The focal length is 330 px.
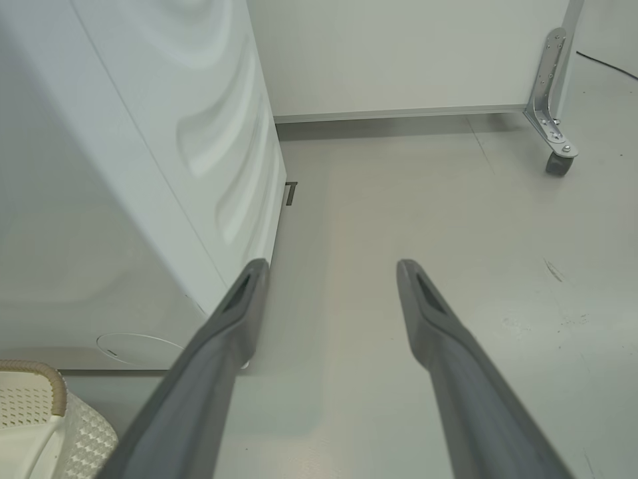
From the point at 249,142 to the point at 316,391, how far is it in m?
0.379

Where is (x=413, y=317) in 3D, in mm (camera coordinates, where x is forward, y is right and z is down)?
(96, 28, 23)

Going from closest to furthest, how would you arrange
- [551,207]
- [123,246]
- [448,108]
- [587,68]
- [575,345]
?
[123,246] < [575,345] < [551,207] < [448,108] < [587,68]

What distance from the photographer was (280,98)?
0.785 meters

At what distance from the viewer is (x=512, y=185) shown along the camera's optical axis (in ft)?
2.213

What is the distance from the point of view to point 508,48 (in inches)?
26.79

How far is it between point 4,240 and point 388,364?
42.2 centimetres

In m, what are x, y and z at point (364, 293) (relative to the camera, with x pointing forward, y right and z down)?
(0.522, 0.072, 0.086)

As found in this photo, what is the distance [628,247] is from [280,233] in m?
0.603

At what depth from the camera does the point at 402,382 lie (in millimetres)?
407

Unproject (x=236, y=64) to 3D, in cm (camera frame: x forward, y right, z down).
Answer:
(48.6, -12.0, -25.1)

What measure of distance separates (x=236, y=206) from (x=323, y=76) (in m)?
0.459

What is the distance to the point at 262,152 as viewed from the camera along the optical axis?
0.588 metres

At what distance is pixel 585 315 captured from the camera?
1.446 feet

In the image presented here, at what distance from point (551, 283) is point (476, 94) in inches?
18.48

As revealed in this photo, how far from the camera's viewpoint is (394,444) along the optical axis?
0.355 meters

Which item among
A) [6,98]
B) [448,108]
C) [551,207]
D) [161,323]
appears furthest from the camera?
[448,108]

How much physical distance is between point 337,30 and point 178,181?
56.0 cm

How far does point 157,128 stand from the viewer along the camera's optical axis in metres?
0.270

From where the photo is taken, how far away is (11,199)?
224 mm

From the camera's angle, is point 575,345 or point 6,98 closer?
point 6,98

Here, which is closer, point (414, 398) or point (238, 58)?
point (414, 398)

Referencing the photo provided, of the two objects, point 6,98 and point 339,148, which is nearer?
point 6,98
